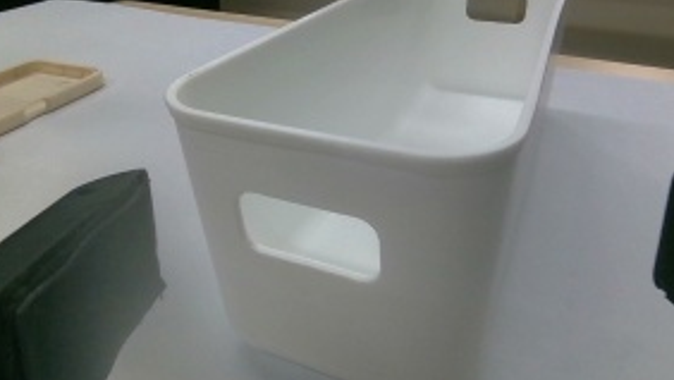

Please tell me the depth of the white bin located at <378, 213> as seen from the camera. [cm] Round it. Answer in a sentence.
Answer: The picture puts the white bin located at <378, 213> at a depth of 12cm.
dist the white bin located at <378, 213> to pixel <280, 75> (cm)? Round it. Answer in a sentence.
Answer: The segment joining the white bin located at <378, 213> and pixel <280, 75> has a length of 9cm.
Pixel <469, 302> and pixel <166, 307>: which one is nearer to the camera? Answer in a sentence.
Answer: Between pixel <166, 307> and pixel <469, 302>, the nearer to the camera turns out to be pixel <469, 302>.
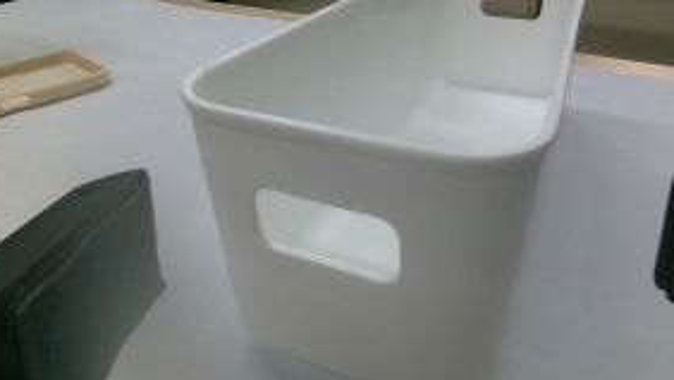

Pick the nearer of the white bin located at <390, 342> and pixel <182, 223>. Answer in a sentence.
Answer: Out of the white bin located at <390, 342> and pixel <182, 223>, closest to the camera is the white bin located at <390, 342>.
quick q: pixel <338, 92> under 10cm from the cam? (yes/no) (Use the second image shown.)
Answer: No.
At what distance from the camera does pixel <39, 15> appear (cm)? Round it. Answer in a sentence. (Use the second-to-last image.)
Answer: The distance from the camera to pixel <39, 15> comes out to 60cm.
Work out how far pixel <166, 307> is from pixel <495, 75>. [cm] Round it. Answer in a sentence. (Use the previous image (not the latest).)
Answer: Measured in 3D, the distance from pixel <166, 307> to pixel <495, 75> is 27cm.
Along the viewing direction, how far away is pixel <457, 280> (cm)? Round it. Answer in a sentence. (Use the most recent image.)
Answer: The camera sees pixel <457, 280> at a depth of 13cm.
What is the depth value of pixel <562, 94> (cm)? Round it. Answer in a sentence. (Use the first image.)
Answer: Pixel <562, 94> has a depth from the camera of 37cm.
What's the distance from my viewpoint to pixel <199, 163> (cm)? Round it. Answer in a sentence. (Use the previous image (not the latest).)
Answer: In camera coordinates, pixel <199, 163> has a depth of 14cm.
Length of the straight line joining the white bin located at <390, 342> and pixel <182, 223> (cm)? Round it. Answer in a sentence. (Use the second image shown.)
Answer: The straight-line distance between the white bin located at <390, 342> and pixel <182, 223> is 13cm.
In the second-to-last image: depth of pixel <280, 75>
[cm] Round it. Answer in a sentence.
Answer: The distance from the camera to pixel <280, 75> is 20cm.
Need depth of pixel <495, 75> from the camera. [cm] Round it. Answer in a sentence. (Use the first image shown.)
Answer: Seen from the camera, pixel <495, 75> lies at a depth of 36cm.
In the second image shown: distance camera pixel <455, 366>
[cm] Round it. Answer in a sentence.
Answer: The camera depth at pixel <455, 366> is 15cm.
